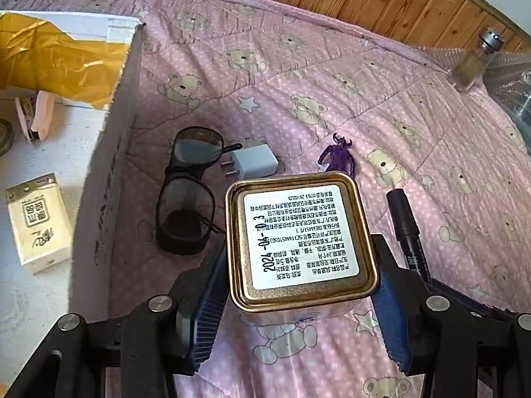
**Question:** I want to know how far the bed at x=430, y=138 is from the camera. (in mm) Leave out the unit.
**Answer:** 528

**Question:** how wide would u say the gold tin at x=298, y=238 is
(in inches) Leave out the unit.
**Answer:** 1.8

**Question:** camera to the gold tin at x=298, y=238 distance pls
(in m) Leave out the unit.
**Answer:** 0.099

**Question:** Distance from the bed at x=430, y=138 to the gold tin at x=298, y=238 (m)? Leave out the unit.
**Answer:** 0.490

